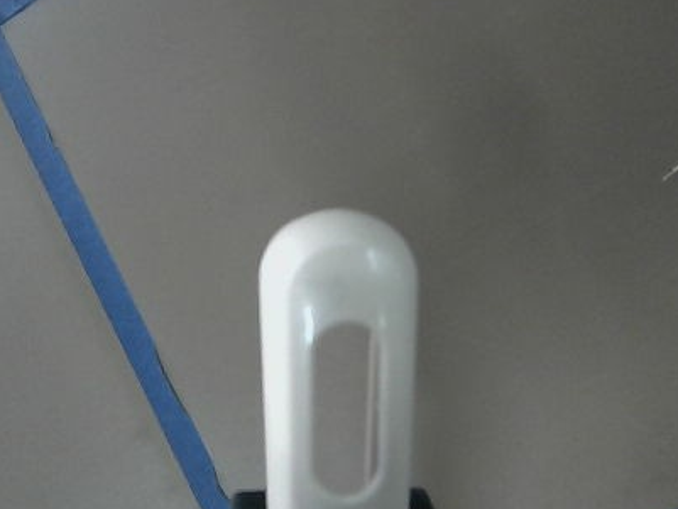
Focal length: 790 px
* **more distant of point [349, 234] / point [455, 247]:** point [455, 247]
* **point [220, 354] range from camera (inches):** 9.5
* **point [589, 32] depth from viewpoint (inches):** 9.2
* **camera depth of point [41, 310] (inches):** 9.8
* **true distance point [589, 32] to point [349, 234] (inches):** 5.3
